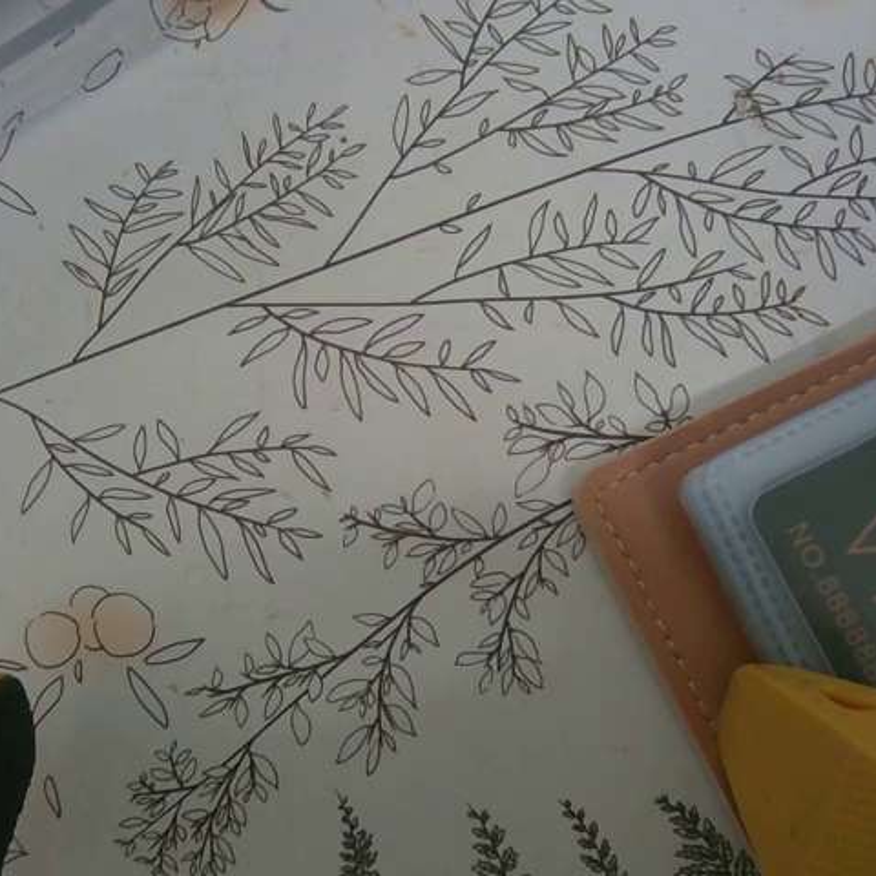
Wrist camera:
**Question:** To push the card holder at <641, 530> off the farther of the photo's left and right edges, which side of it do I poke, left or right?
**Answer:** right

**Question:** For someone facing the lens head-on, which arm, right or left, would have to reach across their body to touch the card holder at <641, 530>?
**Answer:** right

